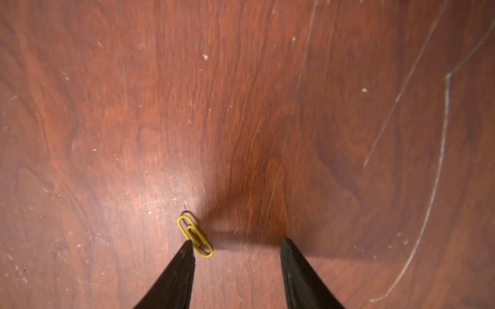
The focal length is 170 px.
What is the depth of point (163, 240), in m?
0.101
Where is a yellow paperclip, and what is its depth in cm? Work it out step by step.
Pixel: (189, 235)
Edges: (179, 216), (210, 256)
Span in pixels = √((210 − 179)² + (256 − 216)²) = 51 px
Physical span ≈ 2.9 cm
Distance from the camera = focal length × physical span ÷ span in pixels = 170 × 2.9 ÷ 51 = 9.7 cm
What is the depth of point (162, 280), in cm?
7.0
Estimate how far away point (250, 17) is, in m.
0.069
